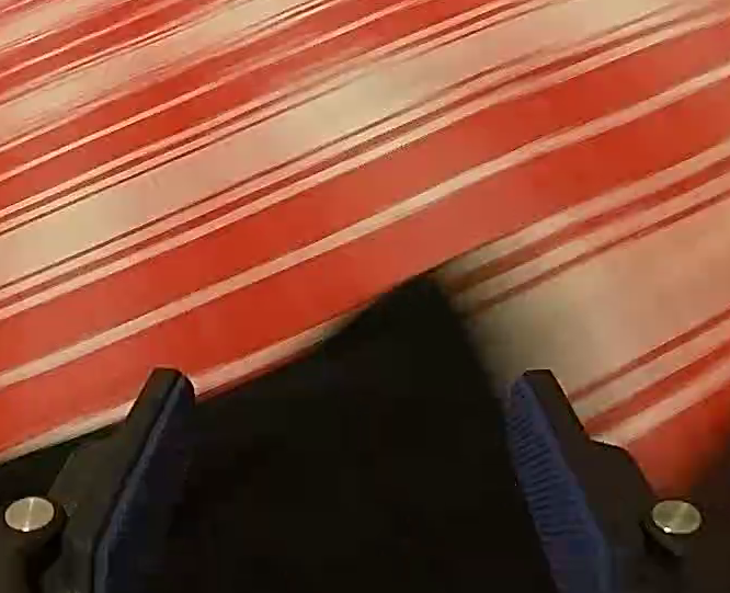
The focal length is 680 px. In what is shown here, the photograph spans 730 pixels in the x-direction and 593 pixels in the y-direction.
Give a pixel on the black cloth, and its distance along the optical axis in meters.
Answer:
[341,504], 0.216 meters

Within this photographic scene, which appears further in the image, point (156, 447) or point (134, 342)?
point (134, 342)

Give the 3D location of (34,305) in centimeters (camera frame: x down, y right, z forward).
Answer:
(0.8, -16.4, 30.8)

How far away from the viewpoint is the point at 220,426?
0.799 ft

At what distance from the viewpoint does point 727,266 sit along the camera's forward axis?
23.5 centimetres

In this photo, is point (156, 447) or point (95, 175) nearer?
point (156, 447)

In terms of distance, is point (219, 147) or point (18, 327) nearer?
point (18, 327)

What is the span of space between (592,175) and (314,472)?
16.8cm

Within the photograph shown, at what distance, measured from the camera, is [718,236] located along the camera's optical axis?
0.24 metres

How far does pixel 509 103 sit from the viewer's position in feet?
1.04

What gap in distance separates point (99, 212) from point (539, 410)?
0.30 metres

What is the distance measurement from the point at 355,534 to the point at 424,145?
18.4 centimetres

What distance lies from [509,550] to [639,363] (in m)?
0.08

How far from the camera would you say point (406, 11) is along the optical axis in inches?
15.59

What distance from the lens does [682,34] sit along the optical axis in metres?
0.32

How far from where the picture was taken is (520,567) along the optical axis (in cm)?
19.5

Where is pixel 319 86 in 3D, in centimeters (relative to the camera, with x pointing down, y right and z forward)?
(-11.8, -2.6, 36.7)

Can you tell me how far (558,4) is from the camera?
0.36 m
